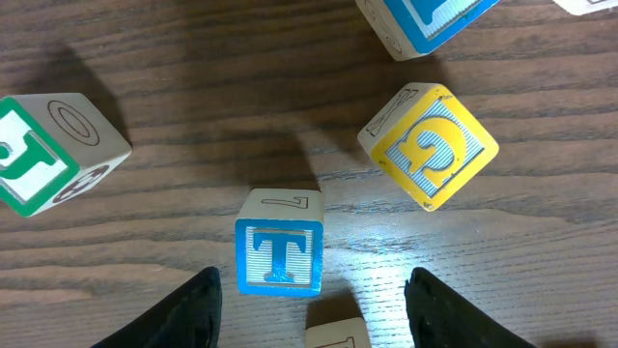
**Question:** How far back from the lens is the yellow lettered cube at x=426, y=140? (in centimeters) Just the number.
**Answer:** 9.6

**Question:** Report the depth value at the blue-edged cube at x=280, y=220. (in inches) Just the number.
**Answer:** 4.1

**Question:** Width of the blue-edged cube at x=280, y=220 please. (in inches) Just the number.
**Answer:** 1.2

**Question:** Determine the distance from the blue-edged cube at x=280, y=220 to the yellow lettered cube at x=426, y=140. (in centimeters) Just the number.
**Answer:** 5.3

